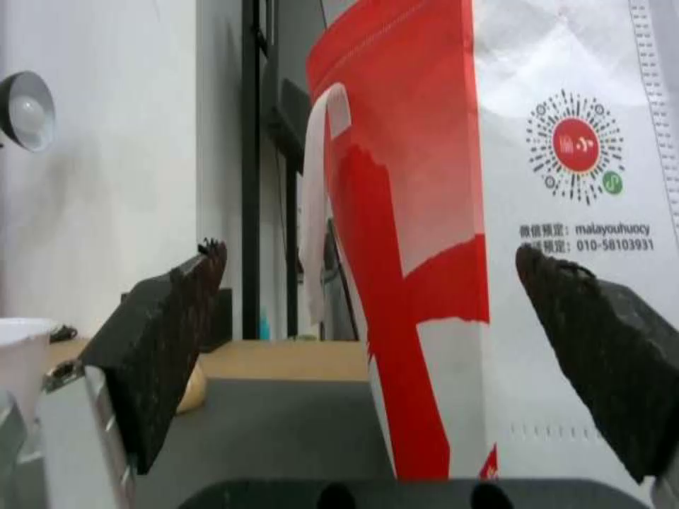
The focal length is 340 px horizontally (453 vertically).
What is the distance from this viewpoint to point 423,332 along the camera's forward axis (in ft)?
0.622

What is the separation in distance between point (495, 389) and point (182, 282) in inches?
5.73

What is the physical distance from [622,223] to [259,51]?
1014mm

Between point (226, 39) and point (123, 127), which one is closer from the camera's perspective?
point (123, 127)

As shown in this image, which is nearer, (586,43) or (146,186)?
(586,43)

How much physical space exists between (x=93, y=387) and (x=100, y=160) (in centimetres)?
102.4

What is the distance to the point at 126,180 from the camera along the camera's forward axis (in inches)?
34.68

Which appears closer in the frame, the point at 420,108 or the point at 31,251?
the point at 420,108

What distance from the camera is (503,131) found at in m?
0.177

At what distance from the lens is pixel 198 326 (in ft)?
0.337

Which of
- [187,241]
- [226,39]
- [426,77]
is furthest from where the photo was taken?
[226,39]

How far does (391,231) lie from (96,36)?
1.037 m

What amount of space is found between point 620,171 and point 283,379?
1.604 ft

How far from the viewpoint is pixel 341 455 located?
352mm

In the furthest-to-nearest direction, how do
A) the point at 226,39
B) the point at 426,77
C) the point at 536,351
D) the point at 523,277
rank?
the point at 226,39, the point at 426,77, the point at 536,351, the point at 523,277

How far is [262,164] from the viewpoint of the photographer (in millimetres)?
1130

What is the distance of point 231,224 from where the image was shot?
1045 millimetres

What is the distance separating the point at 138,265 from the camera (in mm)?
875

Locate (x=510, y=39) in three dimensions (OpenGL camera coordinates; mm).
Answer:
(90, 86, -183)

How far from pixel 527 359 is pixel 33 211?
1172 mm

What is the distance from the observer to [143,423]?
2.95 inches

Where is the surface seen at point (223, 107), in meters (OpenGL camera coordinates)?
(-0.342, 0.319, -1.002)

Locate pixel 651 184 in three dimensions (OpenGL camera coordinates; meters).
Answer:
(0.152, 0.025, -0.167)
